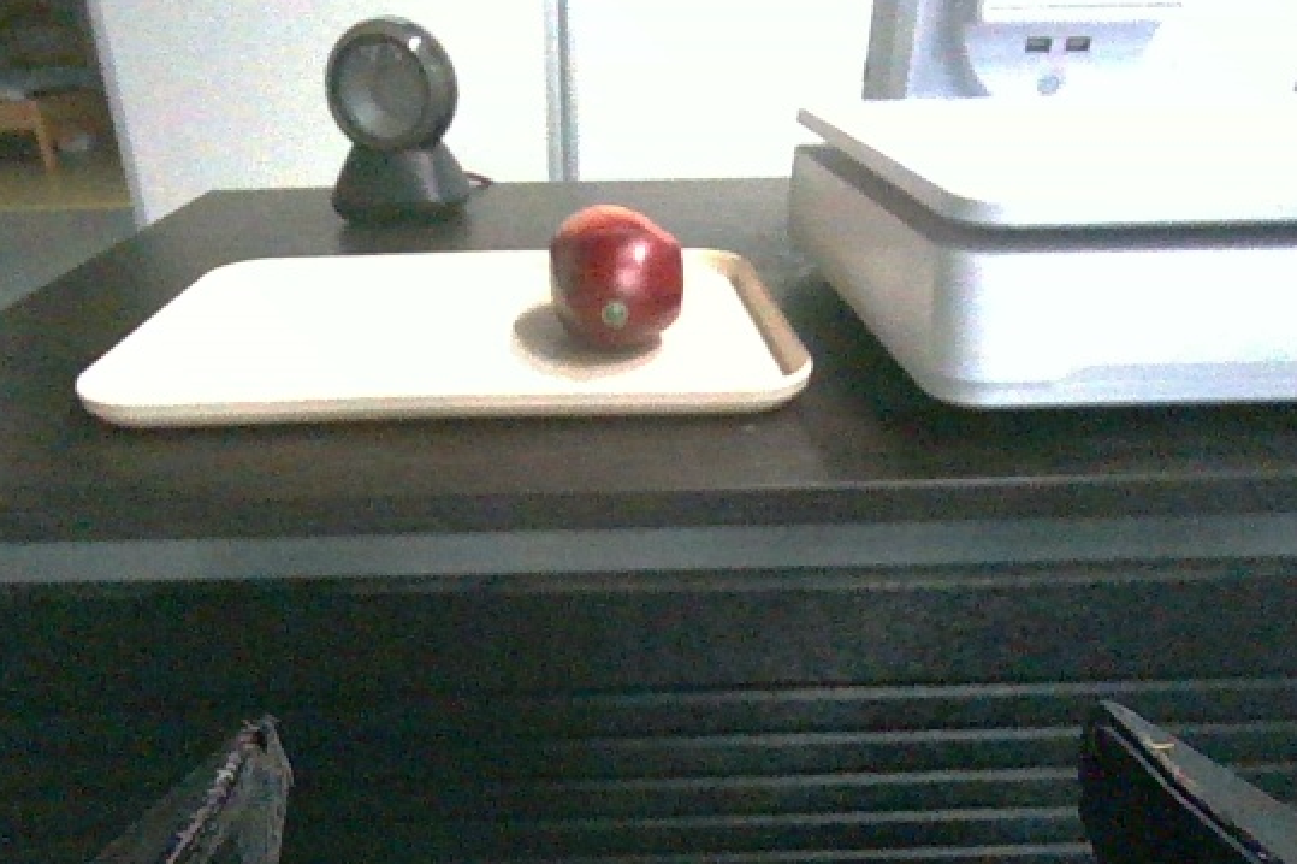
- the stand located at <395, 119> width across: 0.08 meters
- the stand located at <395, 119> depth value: 0.68 meters
